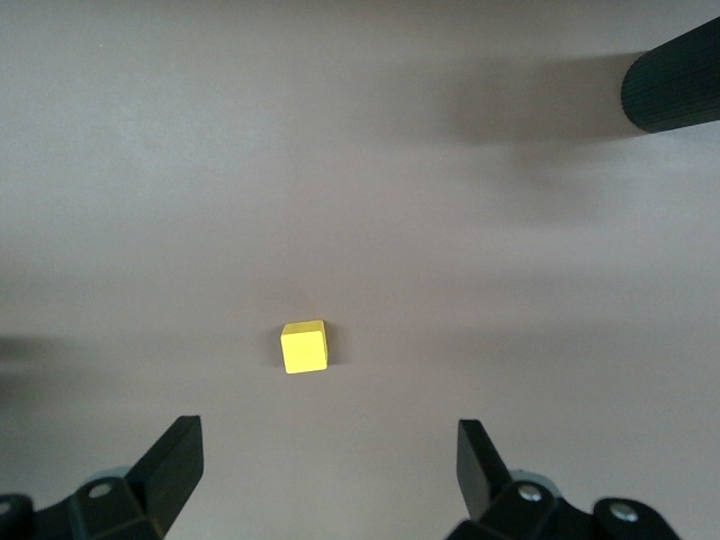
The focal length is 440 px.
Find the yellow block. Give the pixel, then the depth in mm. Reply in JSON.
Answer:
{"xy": [304, 347], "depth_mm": 518}

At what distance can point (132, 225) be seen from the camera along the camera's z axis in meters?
0.537

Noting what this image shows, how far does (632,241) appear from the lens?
0.553 metres

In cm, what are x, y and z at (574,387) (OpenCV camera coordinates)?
(28.8, 15.8, 59.0)

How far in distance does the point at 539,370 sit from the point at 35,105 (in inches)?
27.94

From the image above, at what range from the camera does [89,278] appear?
0.549 meters

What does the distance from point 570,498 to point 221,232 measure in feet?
2.011

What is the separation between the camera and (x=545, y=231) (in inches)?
21.58

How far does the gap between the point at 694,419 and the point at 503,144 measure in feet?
1.542

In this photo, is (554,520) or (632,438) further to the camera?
(632,438)

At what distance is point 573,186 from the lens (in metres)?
0.538

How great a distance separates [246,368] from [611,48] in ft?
1.961

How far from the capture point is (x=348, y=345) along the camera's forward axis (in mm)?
573

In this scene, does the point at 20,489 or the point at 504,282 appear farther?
the point at 20,489

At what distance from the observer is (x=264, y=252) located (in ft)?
1.795

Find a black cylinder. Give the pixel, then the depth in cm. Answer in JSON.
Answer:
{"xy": [676, 79], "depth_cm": 41.9}

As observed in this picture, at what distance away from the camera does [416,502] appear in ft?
2.031

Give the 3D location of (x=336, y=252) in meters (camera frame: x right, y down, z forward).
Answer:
(-0.032, -0.024, 0.549)

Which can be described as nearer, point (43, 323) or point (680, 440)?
point (43, 323)
